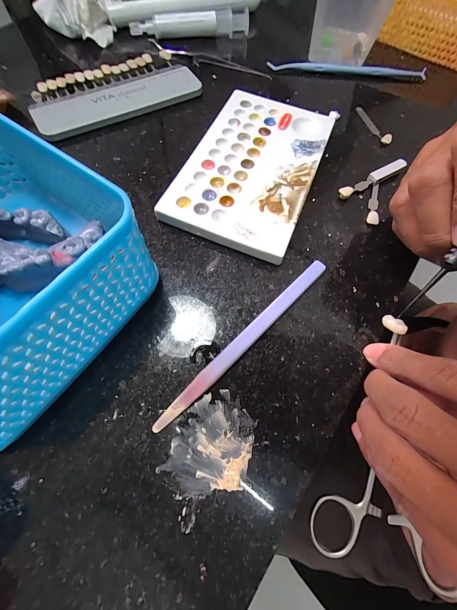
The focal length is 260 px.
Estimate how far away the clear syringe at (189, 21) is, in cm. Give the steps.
Opposite edges: (128, 24), (249, 22)
Actual size ≈ 13.1 cm
Size in the image = √((249 − 128)² + (24 − 22)²) = 121 px
Depth = focal length × actual size / size in the image = 260 × 13.1 / 121 = 28.1 cm
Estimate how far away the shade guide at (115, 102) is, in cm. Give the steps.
Opposite edges: (30, 116), (189, 69)
Actual size ≈ 15.3 cm
Size in the image = √((189 − 30)² + (116 − 69)²) = 166 px
Depth = focal length × actual size / size in the image = 260 × 15.3 / 166 = 24.0 cm
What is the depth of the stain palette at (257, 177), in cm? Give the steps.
Opposite edges: (270, 99), (215, 243)
Actual size ≈ 12.1 cm
Size in the image = √((270 − 215)² + (243 − 99)²) = 154 px
Depth = focal length × actual size / size in the image = 260 × 12.1 / 154 = 20.4 cm
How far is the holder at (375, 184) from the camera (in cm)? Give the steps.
Opposite edges: (402, 158), (369, 225)
Actual size ≈ 5.8 cm
Size in the image = √((402 − 369)² + (225 − 158)²) = 75 px
Depth = focal length × actual size / size in the image = 260 × 5.8 / 75 = 20.1 cm
